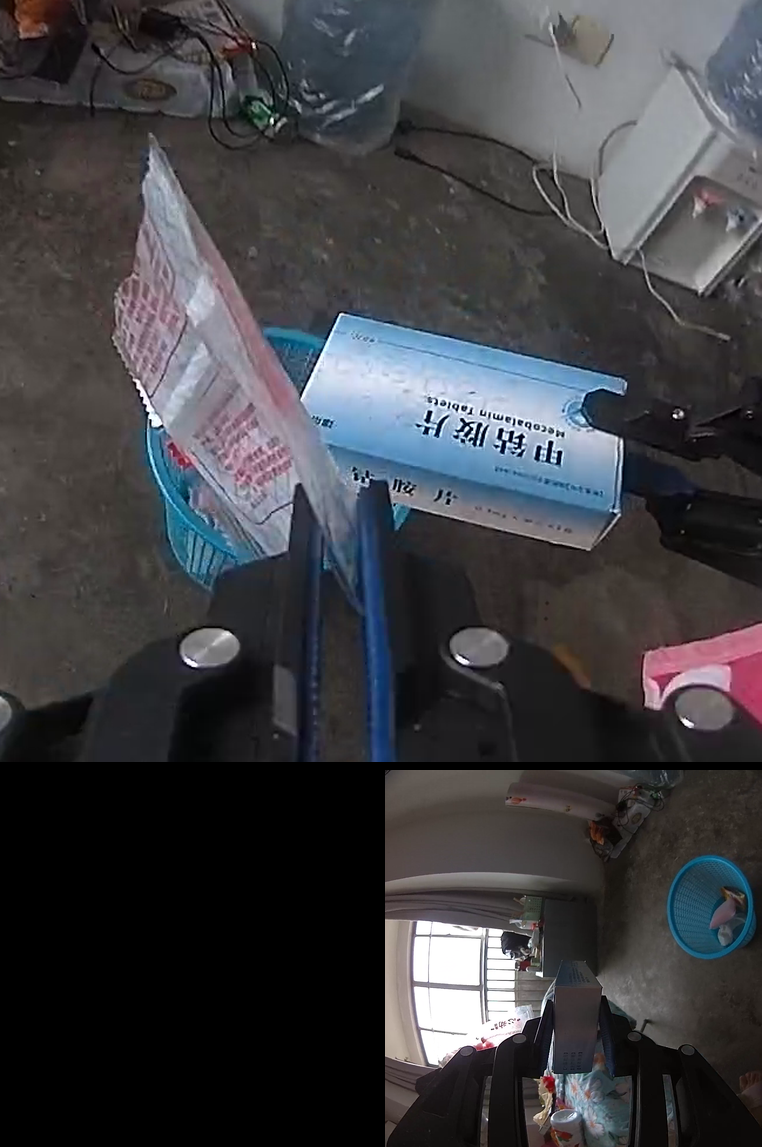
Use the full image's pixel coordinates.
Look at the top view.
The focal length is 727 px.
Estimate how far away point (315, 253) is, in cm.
113.1
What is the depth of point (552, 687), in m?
0.07
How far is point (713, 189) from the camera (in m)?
1.22
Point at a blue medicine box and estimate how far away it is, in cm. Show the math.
Location: (471, 426)
Edges: (446, 514), (487, 345)
Apparent size = √((487 - 446)² + (514 - 345)²) = 174 px
Physical size ≈ 7.7 cm
Distance from the camera = focal length × physical size / apparent size = 727 × 7.7 / 174 = 32.2 cm
